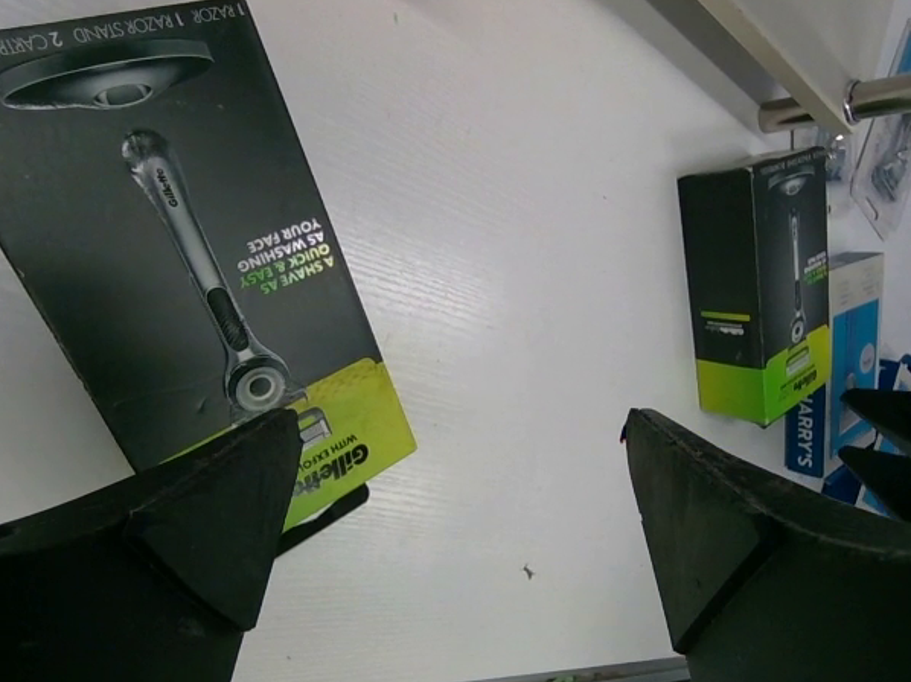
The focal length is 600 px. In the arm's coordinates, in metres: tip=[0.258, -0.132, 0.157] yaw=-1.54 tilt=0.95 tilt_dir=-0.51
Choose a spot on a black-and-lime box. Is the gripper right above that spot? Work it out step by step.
Black-and-lime box: pixel (165, 230)
Spot straight below the gripper: (325, 373)
Gap right in the picture ≈ -0.051 m
Gap up in the picture ≈ 0.052 m
Picture right, in the arm's axes = (cos(yaw), sin(yaw)) = (cos(-1.54), sin(-1.54)) = (0.031, -1.000)
Picture up, in the arm's axes = (-sin(yaw), cos(yaw)) = (1.000, 0.031)
Move = gap right · picture right + gap up · picture up = -0.051 · (0.031, -1.000) + 0.052 · (1.000, 0.031) = (0.050, 0.053) m
Goal = tip + move = (0.258, -0.132) + (0.050, 0.053) = (0.308, -0.079) m
Length of the move = √(0.050² + 0.053²) = 0.073 m
Lined up (within 0.02 m)? 0.073 ≥ 0.02, so no
